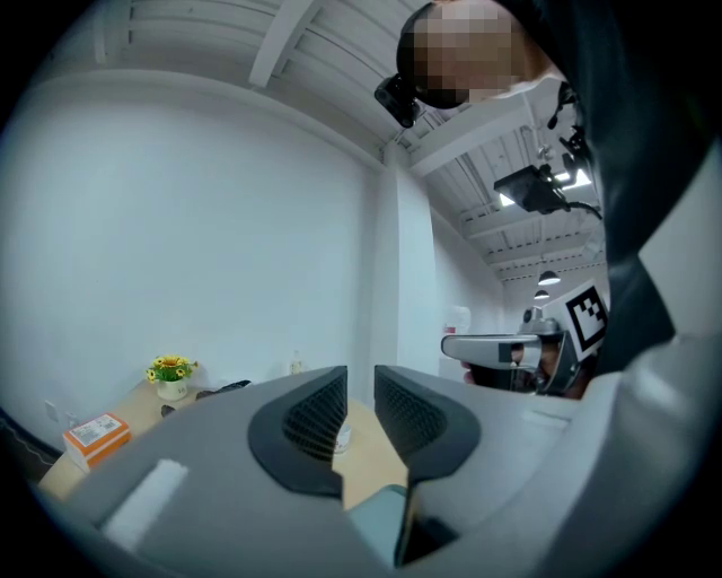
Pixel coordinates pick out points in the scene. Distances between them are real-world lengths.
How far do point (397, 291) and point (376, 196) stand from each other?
0.95 meters

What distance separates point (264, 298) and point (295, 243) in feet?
1.19

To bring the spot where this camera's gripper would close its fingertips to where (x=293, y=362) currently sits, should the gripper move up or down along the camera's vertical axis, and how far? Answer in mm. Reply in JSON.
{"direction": "down", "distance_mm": 327}

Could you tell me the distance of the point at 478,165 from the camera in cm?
177.7

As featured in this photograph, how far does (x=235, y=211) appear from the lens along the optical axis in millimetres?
734

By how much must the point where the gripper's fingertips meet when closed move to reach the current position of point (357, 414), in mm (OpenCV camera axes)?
(-27, 488, 501)

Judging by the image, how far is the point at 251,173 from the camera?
79.1 cm

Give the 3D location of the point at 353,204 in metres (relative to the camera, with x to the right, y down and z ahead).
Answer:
(-0.064, -0.655, 1.293)

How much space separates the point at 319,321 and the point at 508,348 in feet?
3.13

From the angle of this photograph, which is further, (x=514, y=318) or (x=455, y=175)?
(x=514, y=318)

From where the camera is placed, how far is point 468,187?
2184 millimetres

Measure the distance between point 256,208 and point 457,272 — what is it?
2.70 m

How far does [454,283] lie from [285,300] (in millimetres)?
2292

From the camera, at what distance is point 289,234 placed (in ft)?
3.04

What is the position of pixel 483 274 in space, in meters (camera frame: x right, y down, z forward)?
(2.868, -0.258, 3.497)

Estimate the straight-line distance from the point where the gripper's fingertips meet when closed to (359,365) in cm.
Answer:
112.3

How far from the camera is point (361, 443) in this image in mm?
429

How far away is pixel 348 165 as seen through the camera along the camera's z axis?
4.332 ft

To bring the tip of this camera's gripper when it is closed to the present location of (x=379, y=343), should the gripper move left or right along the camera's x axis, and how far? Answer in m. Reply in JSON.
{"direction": "right", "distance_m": 0.118}

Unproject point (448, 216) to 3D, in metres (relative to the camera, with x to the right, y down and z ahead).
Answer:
(1.450, -1.165, 2.540)

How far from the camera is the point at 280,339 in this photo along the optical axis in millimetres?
821

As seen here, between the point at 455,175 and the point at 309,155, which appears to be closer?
the point at 309,155

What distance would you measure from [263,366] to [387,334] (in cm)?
77.2

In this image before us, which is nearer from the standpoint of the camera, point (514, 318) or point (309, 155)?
point (309, 155)

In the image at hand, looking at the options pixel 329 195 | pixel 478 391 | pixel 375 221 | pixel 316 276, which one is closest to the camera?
pixel 478 391

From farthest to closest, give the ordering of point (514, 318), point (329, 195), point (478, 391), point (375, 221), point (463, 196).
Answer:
point (514, 318)
point (463, 196)
point (375, 221)
point (329, 195)
point (478, 391)

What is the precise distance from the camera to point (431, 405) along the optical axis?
64 millimetres
